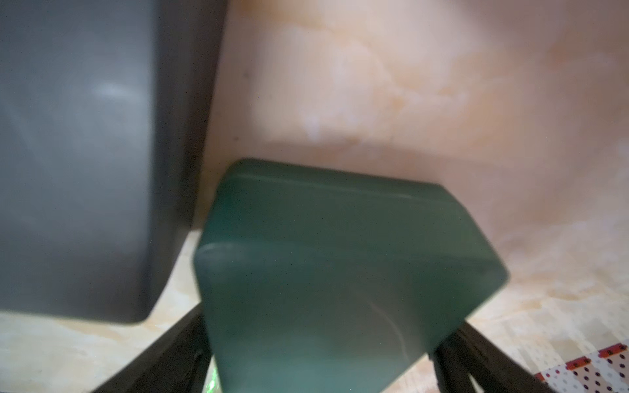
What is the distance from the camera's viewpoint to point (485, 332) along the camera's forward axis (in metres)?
0.14

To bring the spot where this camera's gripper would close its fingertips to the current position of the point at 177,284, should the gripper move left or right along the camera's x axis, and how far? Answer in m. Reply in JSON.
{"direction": "left", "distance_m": 0.056}

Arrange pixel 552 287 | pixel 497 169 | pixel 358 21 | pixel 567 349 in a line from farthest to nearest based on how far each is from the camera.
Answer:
1. pixel 567 349
2. pixel 552 287
3. pixel 497 169
4. pixel 358 21

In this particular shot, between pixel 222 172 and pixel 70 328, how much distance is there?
11.4 cm

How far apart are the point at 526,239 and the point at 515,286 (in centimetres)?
3.6

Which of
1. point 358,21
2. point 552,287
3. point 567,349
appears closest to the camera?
point 358,21

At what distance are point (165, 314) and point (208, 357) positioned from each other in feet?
0.09

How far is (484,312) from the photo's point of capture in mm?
122

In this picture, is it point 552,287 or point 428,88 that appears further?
point 552,287

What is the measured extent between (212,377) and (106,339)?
0.07m

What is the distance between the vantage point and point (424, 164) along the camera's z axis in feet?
0.21

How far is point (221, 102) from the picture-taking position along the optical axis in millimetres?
50

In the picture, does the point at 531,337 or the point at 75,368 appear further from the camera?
the point at 531,337

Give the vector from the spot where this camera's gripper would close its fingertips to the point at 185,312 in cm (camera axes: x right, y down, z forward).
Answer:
(-6.0, 0.0, 0.4)

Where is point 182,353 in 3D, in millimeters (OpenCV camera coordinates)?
(-46, 52, 76)

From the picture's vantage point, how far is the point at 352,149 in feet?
0.20

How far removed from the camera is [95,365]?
0.12m

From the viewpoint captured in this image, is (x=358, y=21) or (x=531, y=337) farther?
(x=531, y=337)

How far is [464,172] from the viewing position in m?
0.07

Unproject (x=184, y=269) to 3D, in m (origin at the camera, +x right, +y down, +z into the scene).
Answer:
(-0.049, 0.027, 0.082)

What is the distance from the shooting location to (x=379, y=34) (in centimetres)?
4.6

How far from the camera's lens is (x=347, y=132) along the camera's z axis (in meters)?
0.06

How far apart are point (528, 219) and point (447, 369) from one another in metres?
0.06

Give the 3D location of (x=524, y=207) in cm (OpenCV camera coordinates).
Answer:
(7.3, 0.5, 7.8)

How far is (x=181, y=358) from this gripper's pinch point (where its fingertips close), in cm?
5.1

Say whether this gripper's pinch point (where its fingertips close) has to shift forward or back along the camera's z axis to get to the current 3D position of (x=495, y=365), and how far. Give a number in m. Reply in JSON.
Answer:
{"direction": "back", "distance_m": 0.031}

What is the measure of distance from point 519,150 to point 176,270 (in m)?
0.12
